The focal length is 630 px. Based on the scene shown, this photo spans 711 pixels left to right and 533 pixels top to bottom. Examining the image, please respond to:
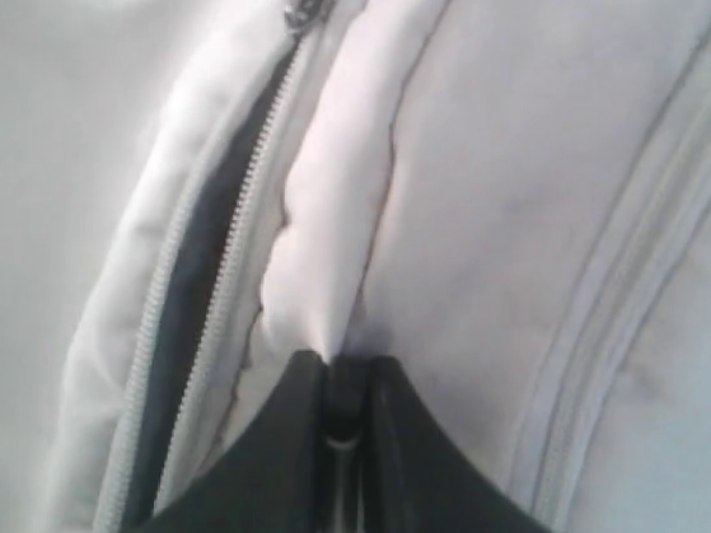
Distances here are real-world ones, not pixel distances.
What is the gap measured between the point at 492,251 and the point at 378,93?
39 millimetres

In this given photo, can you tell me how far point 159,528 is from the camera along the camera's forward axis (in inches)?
2.53

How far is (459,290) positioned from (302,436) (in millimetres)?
52

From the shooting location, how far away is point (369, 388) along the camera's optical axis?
0.102 meters

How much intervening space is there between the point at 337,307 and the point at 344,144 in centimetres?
3.1

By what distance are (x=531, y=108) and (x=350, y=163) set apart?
3.9 centimetres

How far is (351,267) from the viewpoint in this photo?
11.7 centimetres

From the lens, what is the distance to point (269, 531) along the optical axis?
2.56 inches

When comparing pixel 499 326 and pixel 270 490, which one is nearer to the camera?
pixel 270 490

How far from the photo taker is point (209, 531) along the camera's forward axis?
6.5cm

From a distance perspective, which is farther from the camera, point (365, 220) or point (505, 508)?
point (365, 220)

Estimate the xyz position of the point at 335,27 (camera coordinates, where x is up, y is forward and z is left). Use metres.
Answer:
(0.047, 0.122, 0.004)

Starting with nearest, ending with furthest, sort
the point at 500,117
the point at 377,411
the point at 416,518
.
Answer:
the point at 416,518
the point at 377,411
the point at 500,117

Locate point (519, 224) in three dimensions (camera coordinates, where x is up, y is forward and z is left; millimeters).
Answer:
(9, 128, -33)

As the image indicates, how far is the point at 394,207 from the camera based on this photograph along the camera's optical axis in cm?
12.0

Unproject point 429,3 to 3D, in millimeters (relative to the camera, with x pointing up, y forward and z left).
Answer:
(50, 117, -14)

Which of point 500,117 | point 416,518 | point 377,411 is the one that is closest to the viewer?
point 416,518

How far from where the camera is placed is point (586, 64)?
125 millimetres

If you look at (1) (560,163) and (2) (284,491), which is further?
(1) (560,163)

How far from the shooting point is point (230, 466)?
79mm

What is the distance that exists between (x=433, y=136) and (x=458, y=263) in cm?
2.6

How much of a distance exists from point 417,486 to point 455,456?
0.010 metres

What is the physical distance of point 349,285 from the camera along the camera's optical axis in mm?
117
